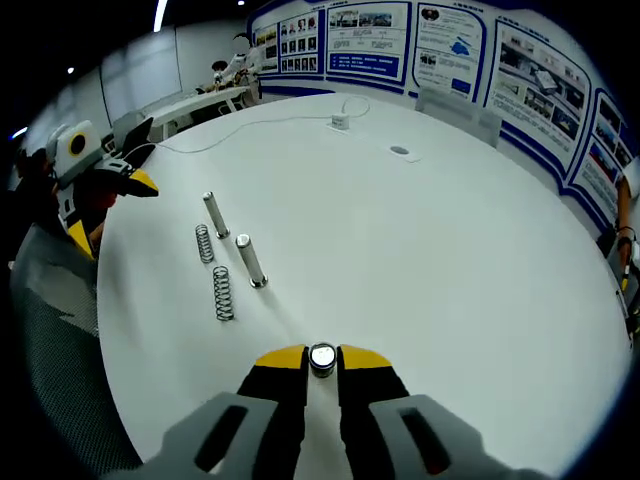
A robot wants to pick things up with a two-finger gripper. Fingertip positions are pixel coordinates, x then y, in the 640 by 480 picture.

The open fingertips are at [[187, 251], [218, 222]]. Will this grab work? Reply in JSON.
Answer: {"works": false, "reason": "finger_hits_object"}

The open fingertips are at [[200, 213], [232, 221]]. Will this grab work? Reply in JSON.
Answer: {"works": true}

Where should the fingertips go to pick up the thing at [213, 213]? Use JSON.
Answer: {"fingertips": [[200, 230], [230, 205]]}

